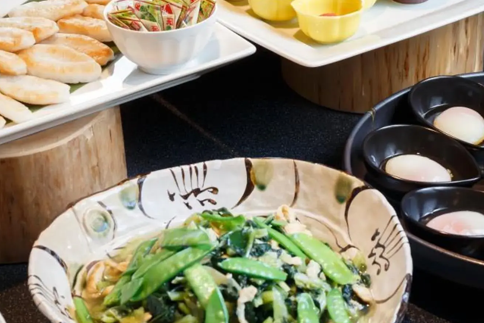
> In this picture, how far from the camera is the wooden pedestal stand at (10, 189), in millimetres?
~1230 mm.
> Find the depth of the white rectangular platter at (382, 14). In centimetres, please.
~138.8 cm.
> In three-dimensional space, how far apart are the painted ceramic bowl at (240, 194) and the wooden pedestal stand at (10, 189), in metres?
~0.186 m.
